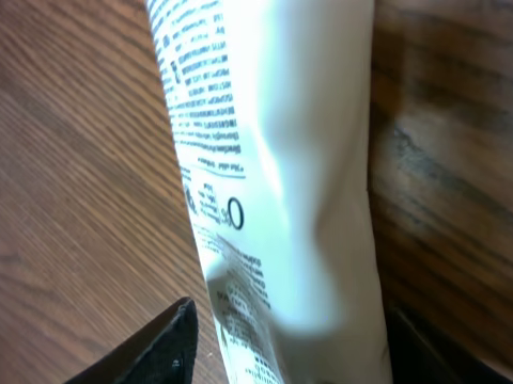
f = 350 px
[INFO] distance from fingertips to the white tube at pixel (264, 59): 7 cm.
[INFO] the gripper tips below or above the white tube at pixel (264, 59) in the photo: Below.
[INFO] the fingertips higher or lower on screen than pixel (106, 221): Lower.
